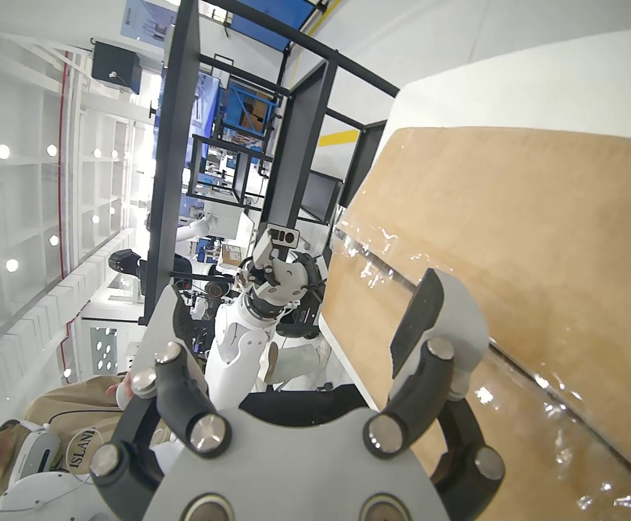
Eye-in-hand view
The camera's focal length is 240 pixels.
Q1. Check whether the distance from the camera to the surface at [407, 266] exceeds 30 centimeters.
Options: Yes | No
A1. No

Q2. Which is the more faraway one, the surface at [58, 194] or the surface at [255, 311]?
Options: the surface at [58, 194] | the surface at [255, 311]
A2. the surface at [58, 194]

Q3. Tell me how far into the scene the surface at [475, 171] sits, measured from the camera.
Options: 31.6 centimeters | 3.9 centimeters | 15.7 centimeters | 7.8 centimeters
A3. 15.7 centimeters

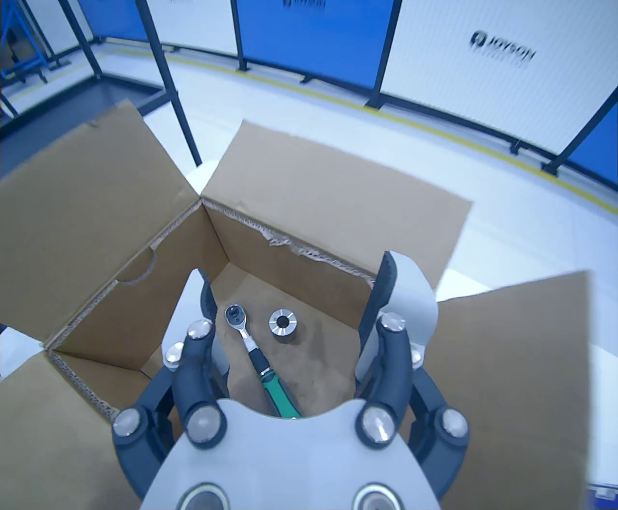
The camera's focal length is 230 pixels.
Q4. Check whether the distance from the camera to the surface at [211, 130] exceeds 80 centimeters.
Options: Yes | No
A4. Yes

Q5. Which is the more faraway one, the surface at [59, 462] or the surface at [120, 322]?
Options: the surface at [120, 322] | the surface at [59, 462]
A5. the surface at [120, 322]

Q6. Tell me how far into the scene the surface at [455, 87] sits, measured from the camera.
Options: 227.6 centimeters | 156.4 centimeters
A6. 156.4 centimeters

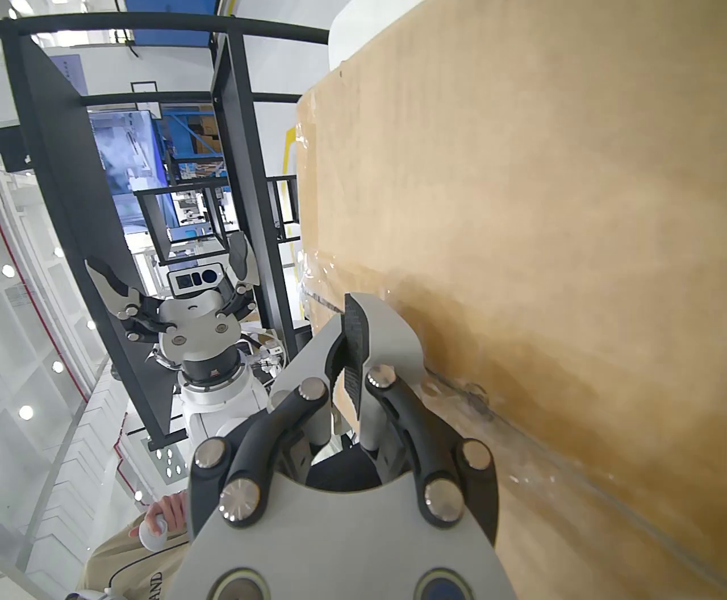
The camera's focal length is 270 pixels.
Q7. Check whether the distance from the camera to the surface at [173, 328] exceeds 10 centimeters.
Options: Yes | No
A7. Yes

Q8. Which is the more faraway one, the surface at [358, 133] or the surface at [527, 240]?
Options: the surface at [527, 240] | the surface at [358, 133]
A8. the surface at [358, 133]

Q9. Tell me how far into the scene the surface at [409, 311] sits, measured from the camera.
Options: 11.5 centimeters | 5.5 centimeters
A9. 11.5 centimeters

